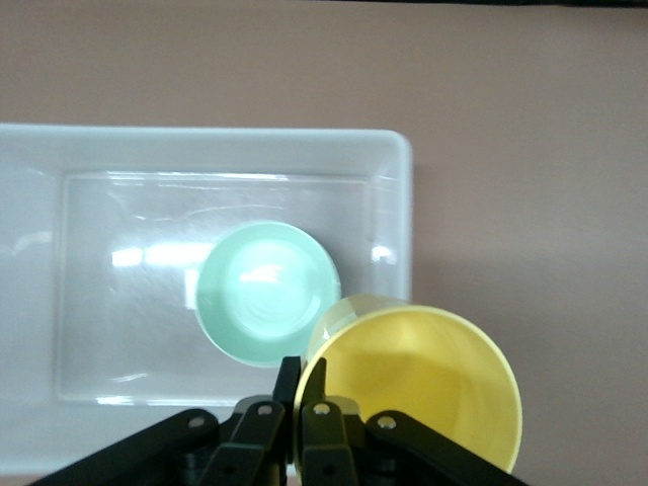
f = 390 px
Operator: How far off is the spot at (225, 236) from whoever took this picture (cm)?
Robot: The spot at (225, 236) sits about 36.0 centimetres away.
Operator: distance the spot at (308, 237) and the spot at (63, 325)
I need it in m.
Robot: That's roughly 0.242 metres.
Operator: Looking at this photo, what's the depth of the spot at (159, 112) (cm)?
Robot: Roughly 37.3 centimetres.
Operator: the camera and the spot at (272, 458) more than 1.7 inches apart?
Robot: yes
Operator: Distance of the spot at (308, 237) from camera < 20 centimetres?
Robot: no
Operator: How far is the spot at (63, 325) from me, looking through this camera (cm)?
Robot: About 36.1 centimetres from the camera.
